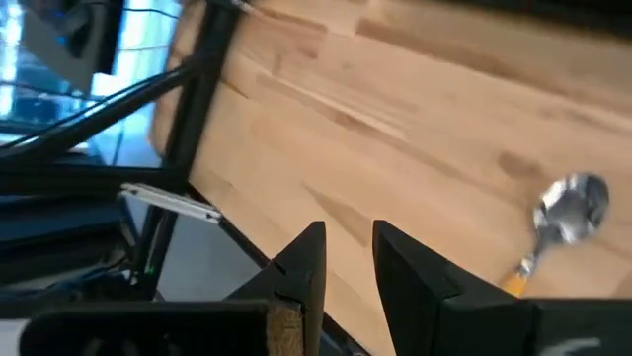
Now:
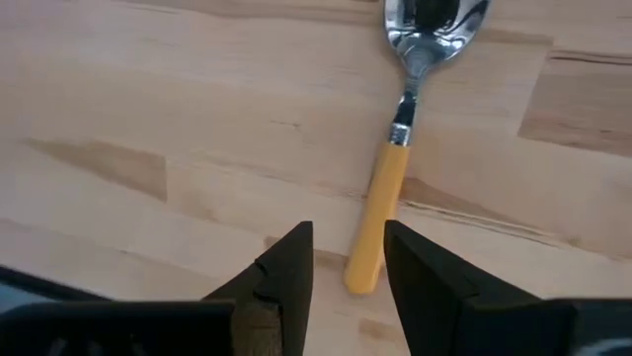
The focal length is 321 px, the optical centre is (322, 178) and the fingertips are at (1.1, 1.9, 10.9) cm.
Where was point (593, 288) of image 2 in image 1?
out of view
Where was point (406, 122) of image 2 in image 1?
[529, 267]
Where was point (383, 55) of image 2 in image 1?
[527, 227]
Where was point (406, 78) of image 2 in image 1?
[537, 243]
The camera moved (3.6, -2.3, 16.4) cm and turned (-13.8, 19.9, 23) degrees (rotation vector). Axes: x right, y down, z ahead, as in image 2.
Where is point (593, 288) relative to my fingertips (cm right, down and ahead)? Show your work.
In image 1: out of view, so can't triangulate
Estimated depth ≈ 17.6 cm
Right of the camera ≈ 15.1 cm
Down from the camera ≈ 6.1 cm
Offset = (right, down, depth) - fingertips = (15.1, 6.1, 17.6) - (1.1, 1.9, 10.9) = (14.0, 4.2, 6.7) cm
Would the fingertips close on that exact spot? no
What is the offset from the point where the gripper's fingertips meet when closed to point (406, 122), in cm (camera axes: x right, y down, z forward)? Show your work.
In image 1: (529, 267)
Lens distortion: small
With the camera's turn undone = (529, 267) rotated by (13.8, -19.9, -23) degrees = (397, 128)
Parallax in x = 397 - 406 = -9 px, too small to triangulate
Estimated depth ≈ 16.3 cm
Right of the camera = (x - centre x) × depth / focal length = (406 - 322) × 16.3 / 321 = 4.3 cm
Down from the camera = (y - centre y) × depth / focal length = (122 - 178) × 16.3 / 321 = -2.8 cm
Offset = (right, down, depth) - fingertips = (4.3, -2.8, 16.3) - (1.1, 1.9, 10.9) = (3.2, -4.7, 5.4) cm
Would the fingertips close on that exact spot? no
